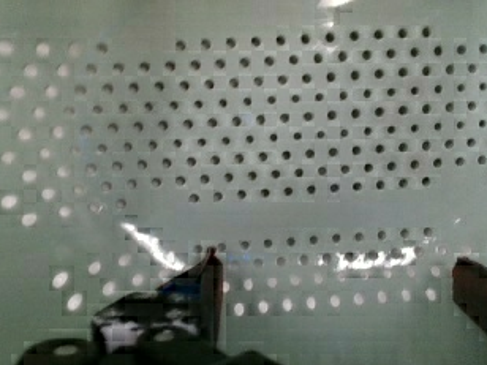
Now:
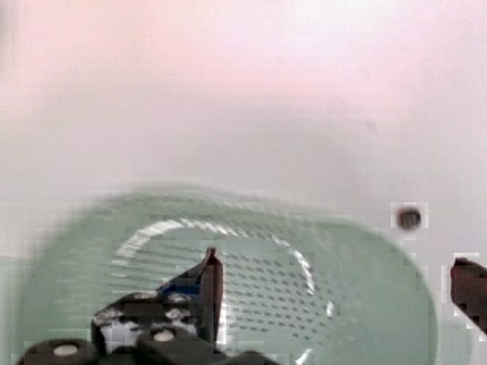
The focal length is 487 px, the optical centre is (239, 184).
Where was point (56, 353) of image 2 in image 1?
on the gripper
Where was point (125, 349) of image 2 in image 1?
on the gripper
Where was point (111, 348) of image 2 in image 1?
on the gripper
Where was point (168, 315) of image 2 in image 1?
on the gripper
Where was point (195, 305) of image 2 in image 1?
on the gripper
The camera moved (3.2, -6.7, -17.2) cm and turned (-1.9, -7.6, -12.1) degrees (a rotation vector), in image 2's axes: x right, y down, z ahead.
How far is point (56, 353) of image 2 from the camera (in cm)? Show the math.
Match in image 1: it moves with the camera, so can't triangulate
Estimated depth ≈ 9.6 cm
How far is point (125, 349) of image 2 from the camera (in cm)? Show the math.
Match in image 1: it moves with the camera, so can't triangulate
Estimated depth ≈ 10.6 cm
